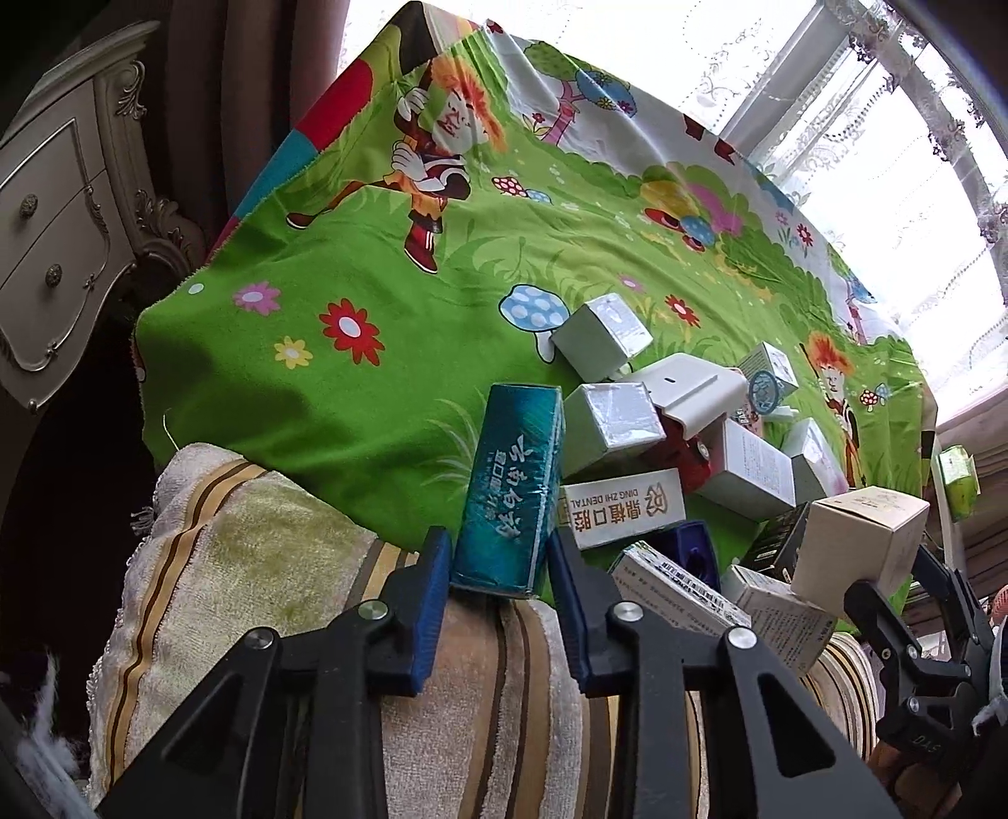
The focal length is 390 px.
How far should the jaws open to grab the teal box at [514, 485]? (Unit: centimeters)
2.9 centimeters

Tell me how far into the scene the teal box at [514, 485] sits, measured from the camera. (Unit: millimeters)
122 millimeters

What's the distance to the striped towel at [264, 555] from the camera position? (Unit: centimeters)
9.6 centimeters

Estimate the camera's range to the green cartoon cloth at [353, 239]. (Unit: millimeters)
182 millimeters

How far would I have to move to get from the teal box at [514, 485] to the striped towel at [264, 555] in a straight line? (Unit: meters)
0.081 meters

